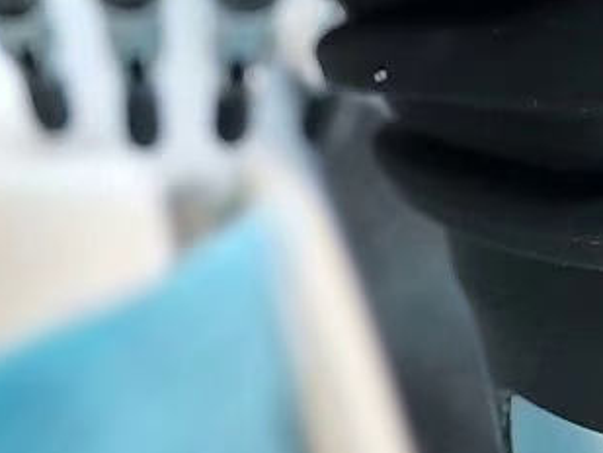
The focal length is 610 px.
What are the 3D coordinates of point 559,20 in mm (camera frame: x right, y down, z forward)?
(23, -19, 61)

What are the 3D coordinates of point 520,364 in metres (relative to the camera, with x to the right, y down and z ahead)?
(0.033, 0.022, 0.101)

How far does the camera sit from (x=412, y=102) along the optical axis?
0.078m

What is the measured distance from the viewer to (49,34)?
13.9 cm

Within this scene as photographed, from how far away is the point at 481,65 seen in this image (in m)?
0.065

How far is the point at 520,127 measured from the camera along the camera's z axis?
0.073 metres

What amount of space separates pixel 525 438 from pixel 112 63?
0.463ft

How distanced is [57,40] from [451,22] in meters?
0.110

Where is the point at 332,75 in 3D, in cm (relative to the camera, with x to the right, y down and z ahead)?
(0.4, -1.9, 7.9)

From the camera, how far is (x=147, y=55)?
178mm

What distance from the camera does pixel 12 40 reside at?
0.431 feet

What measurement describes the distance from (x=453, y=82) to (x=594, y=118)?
0.045 ft

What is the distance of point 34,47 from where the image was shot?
14.1 cm

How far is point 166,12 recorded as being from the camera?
0.166 meters

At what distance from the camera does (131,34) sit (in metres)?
0.165
